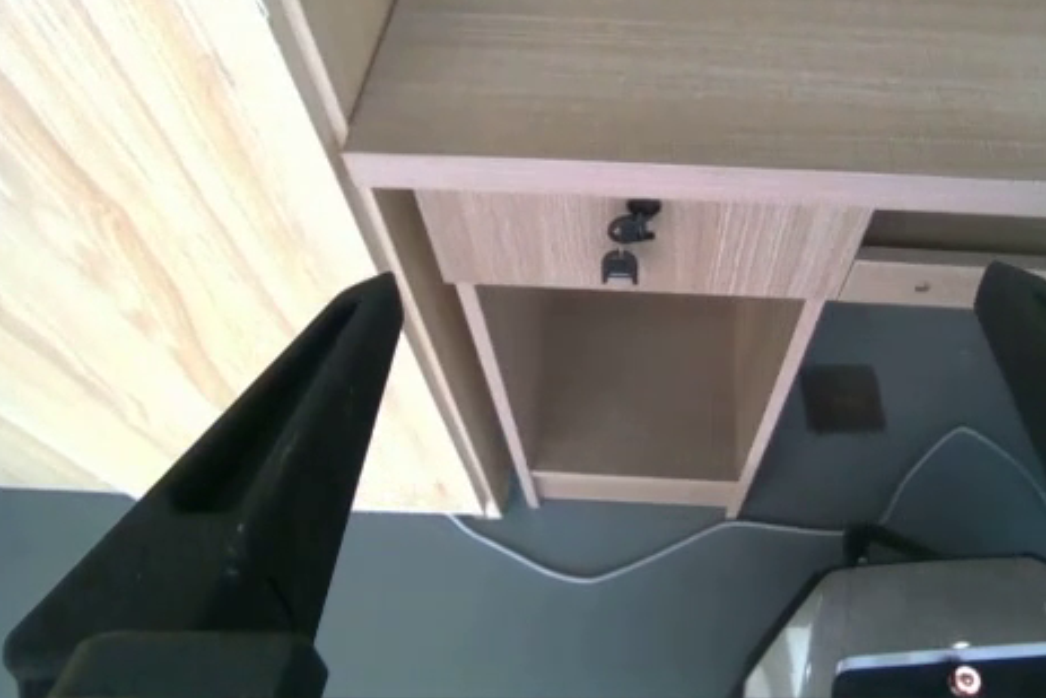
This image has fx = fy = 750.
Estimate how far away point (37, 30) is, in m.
0.363
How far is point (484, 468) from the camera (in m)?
0.865
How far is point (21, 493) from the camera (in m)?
1.049
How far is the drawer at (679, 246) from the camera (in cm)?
50.1
